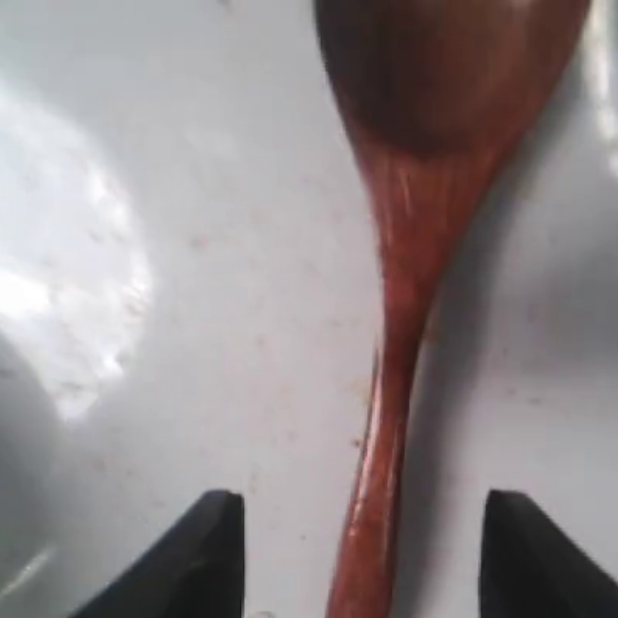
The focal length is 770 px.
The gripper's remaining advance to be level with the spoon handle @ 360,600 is 0.040 meters.
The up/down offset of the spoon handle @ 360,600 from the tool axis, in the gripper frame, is 0.043 meters down.
